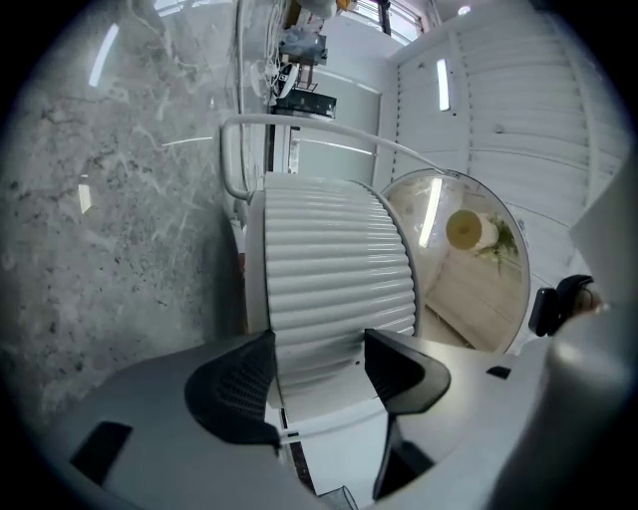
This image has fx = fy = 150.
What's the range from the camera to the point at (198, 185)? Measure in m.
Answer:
0.10
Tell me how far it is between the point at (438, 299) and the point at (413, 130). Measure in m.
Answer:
3.40
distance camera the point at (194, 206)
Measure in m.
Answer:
0.10
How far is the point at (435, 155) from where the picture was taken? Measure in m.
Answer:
2.01
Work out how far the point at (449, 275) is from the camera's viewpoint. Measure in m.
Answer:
2.08
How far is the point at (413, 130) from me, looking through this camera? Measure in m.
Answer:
2.28
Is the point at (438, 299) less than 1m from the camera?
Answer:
nope
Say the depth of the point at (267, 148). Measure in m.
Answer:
2.34
